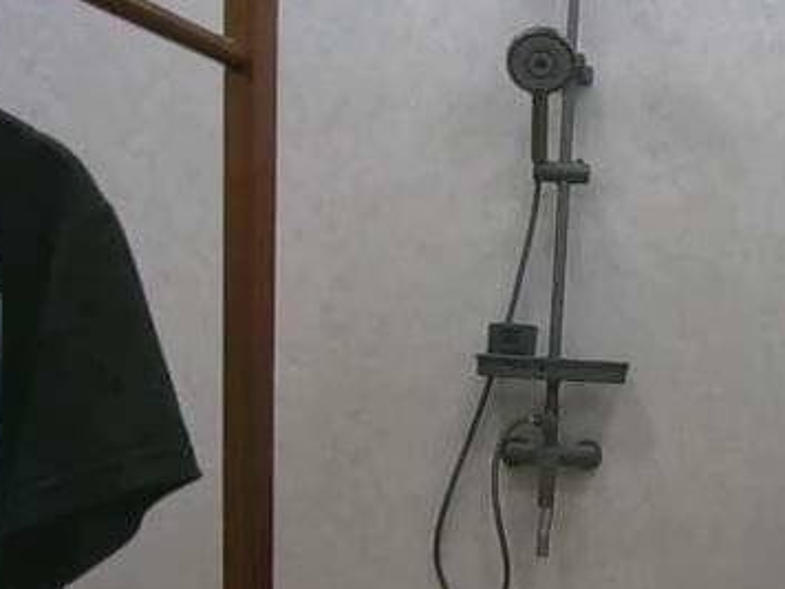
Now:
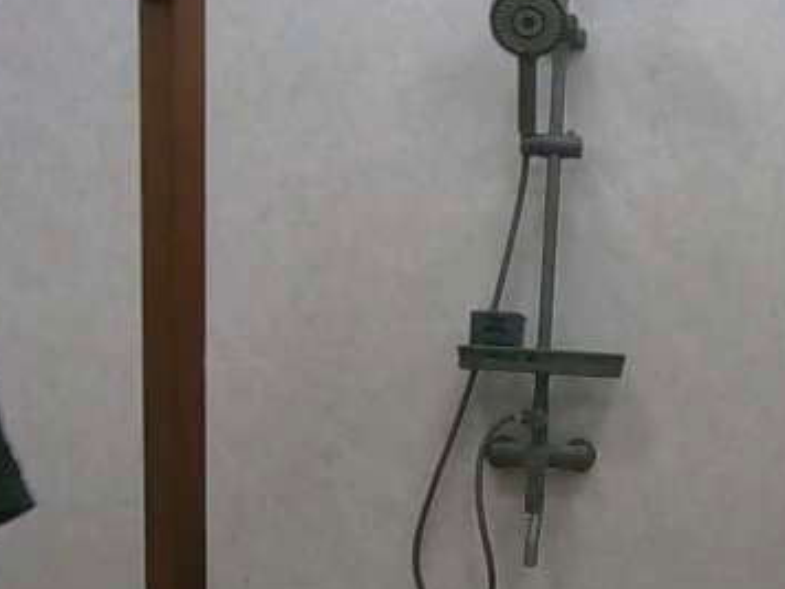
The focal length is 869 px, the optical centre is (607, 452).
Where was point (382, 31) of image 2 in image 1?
[407, 68]
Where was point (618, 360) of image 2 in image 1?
[622, 368]
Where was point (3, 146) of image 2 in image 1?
hidden
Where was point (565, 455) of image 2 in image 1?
[574, 455]
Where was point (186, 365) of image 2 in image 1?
[259, 373]
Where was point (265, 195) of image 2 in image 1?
[300, 217]
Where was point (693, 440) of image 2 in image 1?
[691, 440]
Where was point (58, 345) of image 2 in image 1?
hidden
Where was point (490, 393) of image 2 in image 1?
[505, 398]
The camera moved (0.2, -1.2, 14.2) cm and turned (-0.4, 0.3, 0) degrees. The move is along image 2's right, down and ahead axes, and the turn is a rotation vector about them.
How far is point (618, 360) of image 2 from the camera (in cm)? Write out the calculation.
Match in image 1: (622, 368)
Lens distortion: small
Without the rotation = (622, 368) rotated by (0.4, -0.3, 0) degrees = (617, 362)
Shift in y = 362 − 360 = 2 px, too small to triangulate
Depth ≈ 148.0 cm
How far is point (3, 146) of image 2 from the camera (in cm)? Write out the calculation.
Match in image 1: hidden, so can't triangulate
Depth ≈ 152.6 cm
